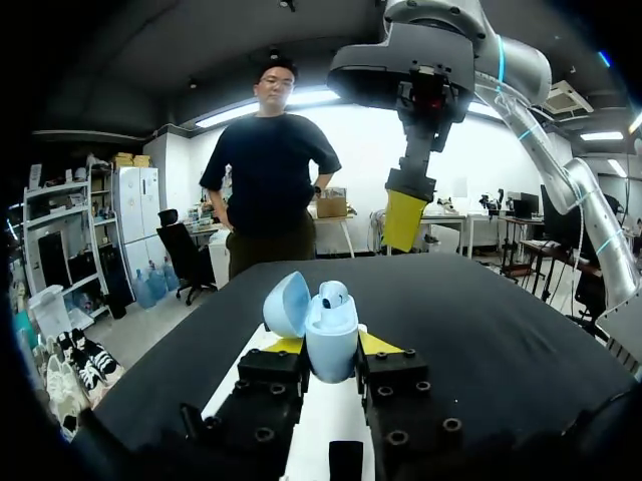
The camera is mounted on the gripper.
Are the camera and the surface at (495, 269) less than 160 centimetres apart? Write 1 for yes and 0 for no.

0

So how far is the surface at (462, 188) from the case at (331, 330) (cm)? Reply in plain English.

Around 306 centimetres, point to point.

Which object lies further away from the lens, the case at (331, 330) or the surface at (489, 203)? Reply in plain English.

The farther one is the surface at (489, 203).

